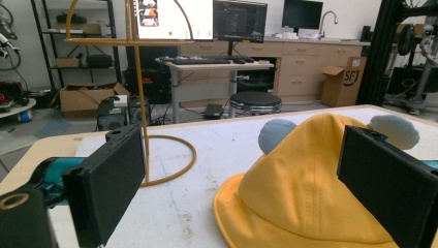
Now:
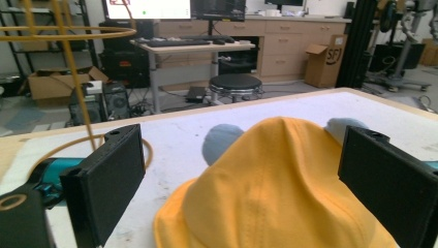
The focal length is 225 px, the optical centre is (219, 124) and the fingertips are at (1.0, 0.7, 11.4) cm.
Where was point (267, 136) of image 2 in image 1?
[317, 130]
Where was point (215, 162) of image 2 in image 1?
[273, 150]
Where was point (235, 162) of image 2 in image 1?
[290, 150]
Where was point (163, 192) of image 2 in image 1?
[212, 184]
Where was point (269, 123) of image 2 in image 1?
[319, 118]
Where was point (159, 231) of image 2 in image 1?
[219, 212]
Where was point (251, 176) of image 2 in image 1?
[304, 163]
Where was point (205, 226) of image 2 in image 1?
[265, 204]
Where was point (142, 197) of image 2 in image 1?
[193, 188]
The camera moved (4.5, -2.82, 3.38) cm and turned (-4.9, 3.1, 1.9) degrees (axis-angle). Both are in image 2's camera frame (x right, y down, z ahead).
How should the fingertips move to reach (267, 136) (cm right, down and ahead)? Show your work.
In image 1: (317, 130)
Lens distortion: small
With the camera's turn undone = (317, 130) rotated by (4.9, -3.1, -1.9) degrees = (303, 108)
Parallax in x = 303 − 267 = 36 px
Pixels from centre = 303 − 219 = 84 px
Depth = (focal length × move right − pixels from centre × move ahead) ÷ parallax = (225 × 4.5 − 84 × 3.38) ÷ 36 = (1012.5 − 283.92) ÷ 36 = 728.58 ÷ 36 = 20.2 cm
Right of the camera = (x − centre x) × depth ÷ focal length = (267 − 219) × 20.2 ÷ 225 = 4.3 cm
Down from the camera = (y − centre y) × depth ÷ focal length = (136 − 124) × 20.2 ÷ 225 = 1.1 cm
From the fingertips = (right, down, depth) − fingertips = (4.3, 1.1, 20.2) − (1.0, 0.7, 11.4) = (3.3, 0.4, 8.8) cm
If I closed now, would that point be between the fingertips? no
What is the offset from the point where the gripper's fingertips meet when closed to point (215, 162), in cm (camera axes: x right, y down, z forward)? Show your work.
In image 1: (273, 150)
Lens distortion: small
With the camera's turn undone = (273, 150) rotated by (4.9, -3.1, -1.9) degrees = (260, 129)
Parallax in x = 260 − 215 = 45 px
Pixels from centre = 260 − 219 = 41 px
Depth = (focal length × move right − pixels from centre × move ahead) ÷ parallax = (225 × 4.5 − 41 × 3.38) ÷ 45 = (1012.5 − 138.58) ÷ 45 = 873.92 ÷ 45 = 19.4 cm
Right of the camera = (x − centre x) × depth ÷ focal length = (215 − 219) × 19.4 ÷ 225 = -0.3 cm
Down from the camera = (y − centre y) × depth ÷ focal length = (162 − 124) × 19.4 ÷ 225 = 3.3 cm
From the fingertips = (right, down, depth) − fingertips = (-0.3, 3.3, 19.4) − (1.0, 0.7, 11.4) = (-1.3, 2.6, 8.0) cm
If I closed now, would that point be between the fingertips? no
